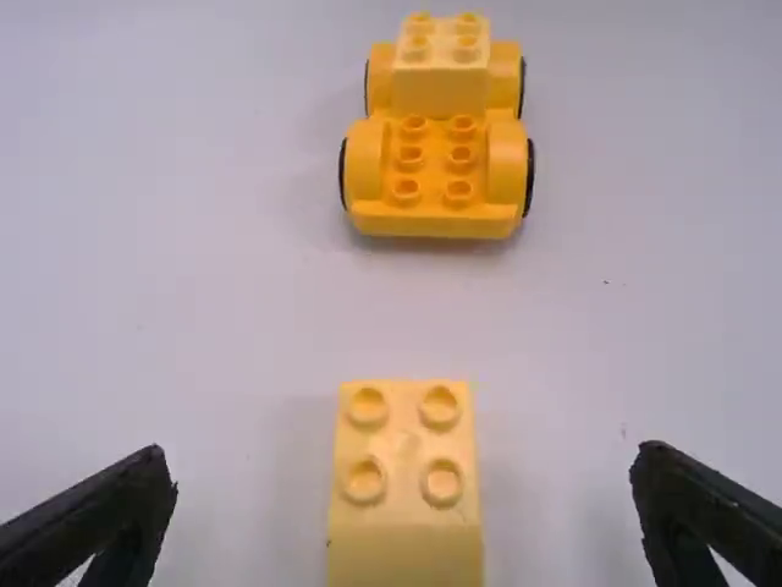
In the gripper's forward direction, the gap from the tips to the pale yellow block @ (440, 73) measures 10.4 cm.
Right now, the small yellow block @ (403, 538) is 1.3 cm from the gripper tips.
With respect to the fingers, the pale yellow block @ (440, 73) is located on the right.
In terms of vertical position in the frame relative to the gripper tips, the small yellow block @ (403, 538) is further down.
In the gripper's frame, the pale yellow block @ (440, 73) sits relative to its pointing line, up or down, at 7.0 cm up.
